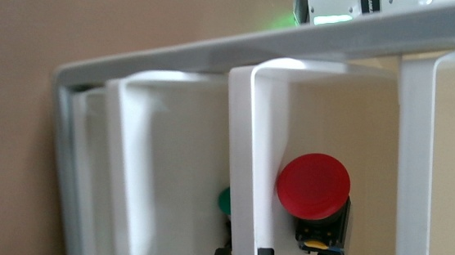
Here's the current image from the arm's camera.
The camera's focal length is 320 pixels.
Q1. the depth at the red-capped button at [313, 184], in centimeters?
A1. Depth: 17.5 centimeters.

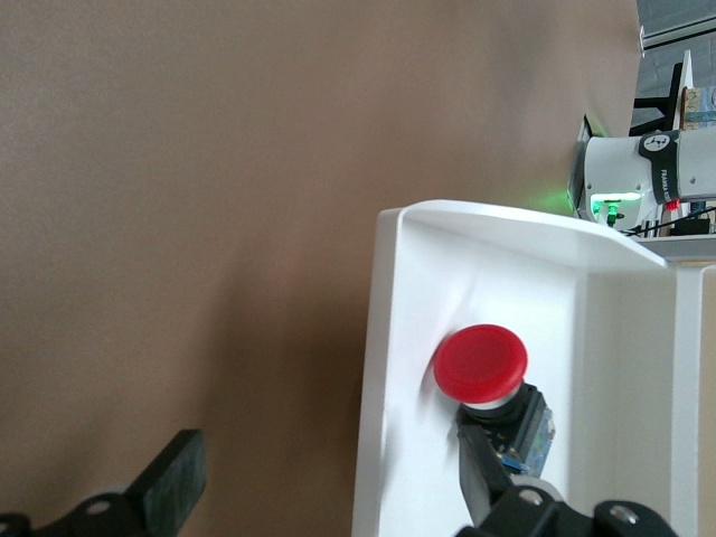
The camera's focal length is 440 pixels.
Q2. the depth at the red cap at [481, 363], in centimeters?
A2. Depth: 19.8 centimeters.

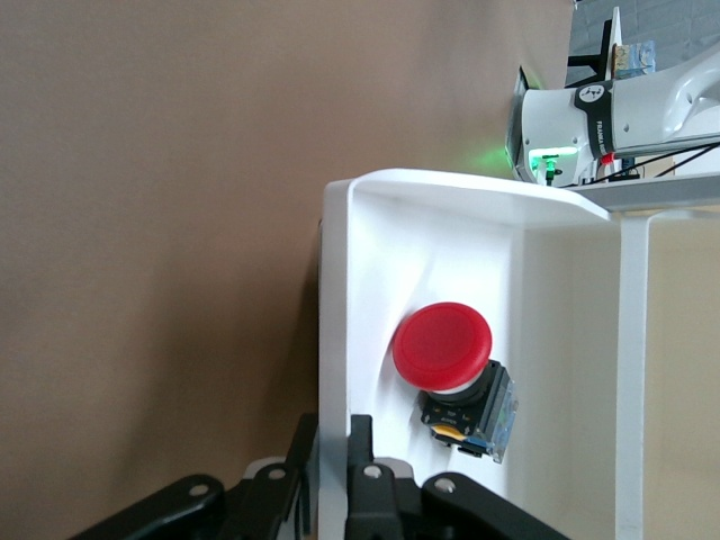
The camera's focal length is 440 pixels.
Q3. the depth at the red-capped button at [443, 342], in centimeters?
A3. Depth: 20.1 centimeters.

